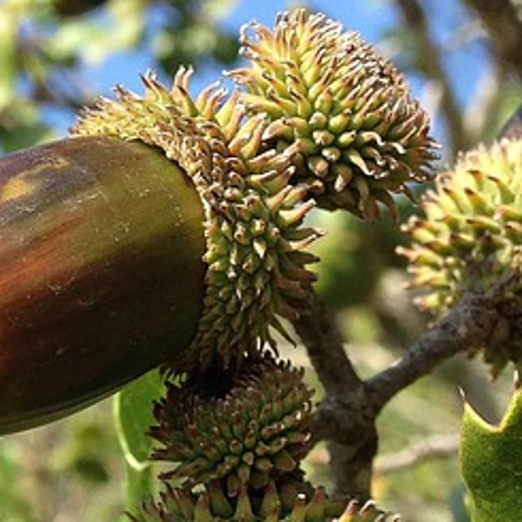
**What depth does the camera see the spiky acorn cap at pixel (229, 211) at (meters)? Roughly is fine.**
0.12 m.

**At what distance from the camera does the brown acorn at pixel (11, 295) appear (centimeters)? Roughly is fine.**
11 cm.

